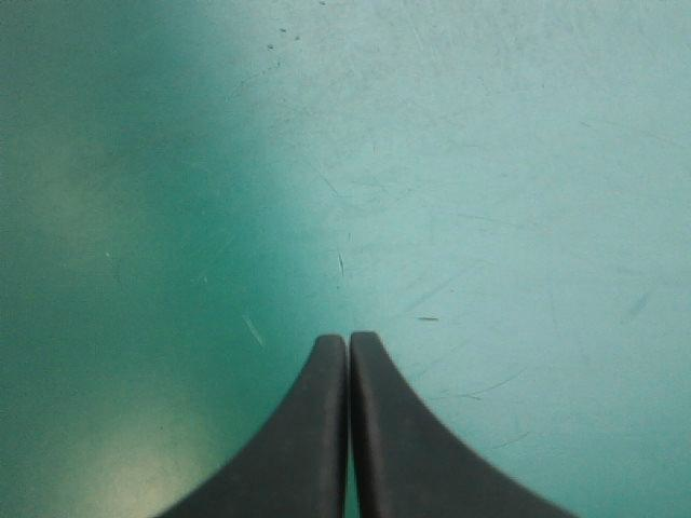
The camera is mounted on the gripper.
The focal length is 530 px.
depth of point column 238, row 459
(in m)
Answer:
0.072 meters
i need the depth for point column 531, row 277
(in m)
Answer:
0.266 meters
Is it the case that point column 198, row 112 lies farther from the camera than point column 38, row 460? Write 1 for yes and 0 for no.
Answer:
1
